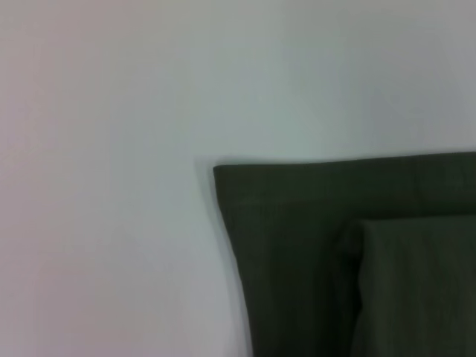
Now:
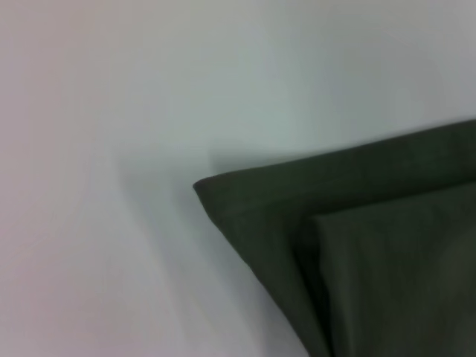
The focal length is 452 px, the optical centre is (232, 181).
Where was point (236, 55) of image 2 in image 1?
[268, 41]
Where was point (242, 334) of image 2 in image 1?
[236, 347]
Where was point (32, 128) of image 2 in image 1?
[34, 82]
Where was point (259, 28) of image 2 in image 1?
[297, 18]
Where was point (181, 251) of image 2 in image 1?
[180, 243]
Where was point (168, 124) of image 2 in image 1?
[185, 102]
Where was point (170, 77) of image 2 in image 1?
[194, 53]
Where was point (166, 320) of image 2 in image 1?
[152, 318]
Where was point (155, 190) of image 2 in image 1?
[160, 170]
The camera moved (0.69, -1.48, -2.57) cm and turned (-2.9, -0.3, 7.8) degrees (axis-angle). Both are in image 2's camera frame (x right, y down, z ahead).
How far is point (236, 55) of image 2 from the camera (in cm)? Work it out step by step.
Match in image 1: (268, 41)
Lens distortion: small
Without the rotation = (268, 41) rotated by (2.9, 0.3, -7.8) degrees = (250, 12)
Parallax in y = 12 - 55 = -43 px
Pixels from centre = 12 - 181 = -169 px
Depth = (focal length * move down - pixels from centre * move ahead) / parallax = (452 * (-1.48) - (-169) * (-2.57)) / (-43) = (-668.96 - 434.33) / (-43) = -1103.29 / (-43) = 25.7 cm
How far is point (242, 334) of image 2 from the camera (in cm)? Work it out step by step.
Match in image 1: (236, 347)
Lens distortion: small
Without the rotation = (236, 347) rotated by (2.9, 0.3, -7.8) degrees = (259, 319)
Parallax in x = 259 - 242 = 17 px
Pixels from centre = 259 - 232 = 27 px
Depth = (focal length * move right - pixels from centre * move ahead) / parallax = (452 * 0.69 - 27 * (-2.57)) / 17 = (311.88 - (-69.39)) / 17 = 381.27 / 17 = 22.4 cm
